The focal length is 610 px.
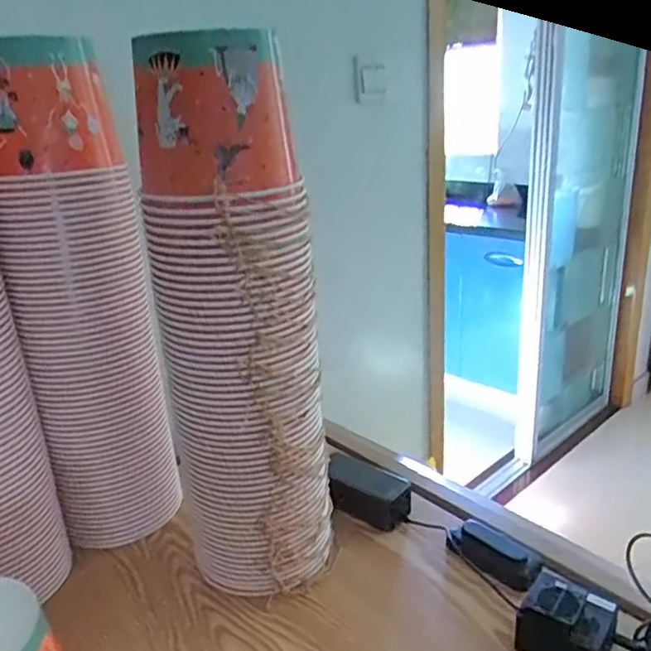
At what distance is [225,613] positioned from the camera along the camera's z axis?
0.66 m

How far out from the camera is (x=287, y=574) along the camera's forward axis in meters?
0.67

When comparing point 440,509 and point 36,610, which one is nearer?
point 36,610

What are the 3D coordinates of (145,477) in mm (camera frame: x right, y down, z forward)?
(-228, 193, 768)

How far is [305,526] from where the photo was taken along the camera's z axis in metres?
0.67

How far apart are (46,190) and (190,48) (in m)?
0.26

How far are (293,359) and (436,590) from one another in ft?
1.04

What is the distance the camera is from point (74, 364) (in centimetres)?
70.8

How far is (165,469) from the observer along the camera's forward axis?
2.543 ft

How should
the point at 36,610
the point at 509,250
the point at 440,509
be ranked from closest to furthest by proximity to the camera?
the point at 36,610
the point at 440,509
the point at 509,250

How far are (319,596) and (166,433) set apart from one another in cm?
27.0

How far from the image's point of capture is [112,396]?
734 millimetres

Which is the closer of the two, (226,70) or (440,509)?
(226,70)

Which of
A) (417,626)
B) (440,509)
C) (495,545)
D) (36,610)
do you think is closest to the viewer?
(36,610)

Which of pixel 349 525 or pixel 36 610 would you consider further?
pixel 349 525

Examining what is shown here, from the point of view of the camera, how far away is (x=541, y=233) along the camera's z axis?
2.27 m

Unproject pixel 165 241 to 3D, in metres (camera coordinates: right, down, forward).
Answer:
(-0.149, -0.078, 0.562)

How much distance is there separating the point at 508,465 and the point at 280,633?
5.778 ft

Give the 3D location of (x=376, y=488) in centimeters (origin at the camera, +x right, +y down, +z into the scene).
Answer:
(6.7, 21.3, 79.2)

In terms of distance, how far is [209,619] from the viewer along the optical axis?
65.5 centimetres

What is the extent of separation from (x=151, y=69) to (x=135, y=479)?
49.1 centimetres

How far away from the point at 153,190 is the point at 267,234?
0.12 meters

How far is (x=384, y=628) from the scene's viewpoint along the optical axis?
63.5 cm
